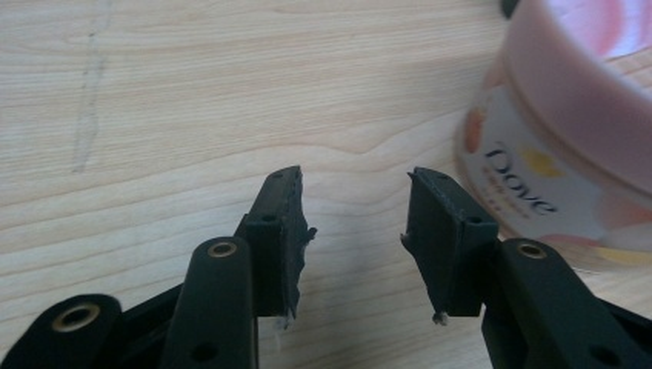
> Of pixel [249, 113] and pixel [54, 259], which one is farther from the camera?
pixel [249, 113]
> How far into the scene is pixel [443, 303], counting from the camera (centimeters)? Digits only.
8
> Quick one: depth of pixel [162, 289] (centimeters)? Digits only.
12
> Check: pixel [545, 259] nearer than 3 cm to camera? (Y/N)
N
